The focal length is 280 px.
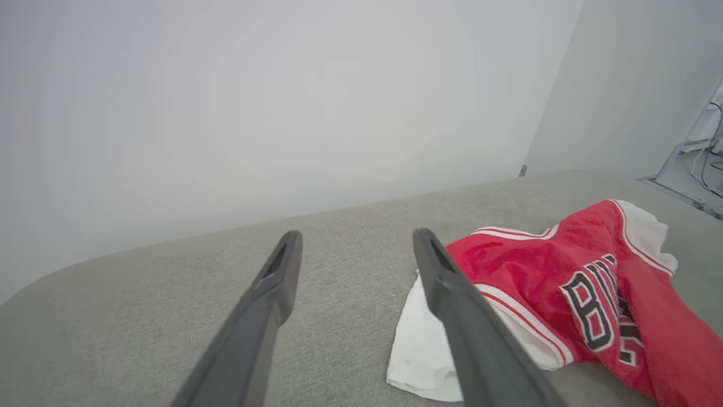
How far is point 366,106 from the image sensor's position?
0.512 meters

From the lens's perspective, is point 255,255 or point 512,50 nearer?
point 255,255

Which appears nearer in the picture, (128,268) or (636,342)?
(636,342)

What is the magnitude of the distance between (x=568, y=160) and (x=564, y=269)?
0.879 m

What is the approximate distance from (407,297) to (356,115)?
0.346m

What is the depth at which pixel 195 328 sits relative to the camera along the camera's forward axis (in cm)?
26.3

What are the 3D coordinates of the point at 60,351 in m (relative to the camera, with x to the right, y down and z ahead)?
(-0.285, 0.147, 0.245)

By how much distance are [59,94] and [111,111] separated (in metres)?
0.059

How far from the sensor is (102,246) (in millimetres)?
461

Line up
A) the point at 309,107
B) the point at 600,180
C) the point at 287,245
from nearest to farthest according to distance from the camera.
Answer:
the point at 287,245 < the point at 309,107 < the point at 600,180

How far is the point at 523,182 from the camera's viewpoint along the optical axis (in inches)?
20.86

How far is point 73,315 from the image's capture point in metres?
0.280

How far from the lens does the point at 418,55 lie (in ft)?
1.640

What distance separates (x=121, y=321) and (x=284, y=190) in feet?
1.029

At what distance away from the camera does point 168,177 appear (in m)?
0.446

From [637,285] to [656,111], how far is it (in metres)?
1.188

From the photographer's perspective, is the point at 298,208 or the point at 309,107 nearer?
the point at 309,107

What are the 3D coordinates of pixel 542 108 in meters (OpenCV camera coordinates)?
(0.456, -0.222, 0.684)

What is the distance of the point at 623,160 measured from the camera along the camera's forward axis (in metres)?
1.058

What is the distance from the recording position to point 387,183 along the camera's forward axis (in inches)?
24.48

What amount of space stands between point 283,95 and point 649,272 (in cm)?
50.7

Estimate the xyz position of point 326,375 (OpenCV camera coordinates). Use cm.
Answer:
(-2.7, 14.6, 22.6)

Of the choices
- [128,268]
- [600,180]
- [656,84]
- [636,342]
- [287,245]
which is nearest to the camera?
[287,245]
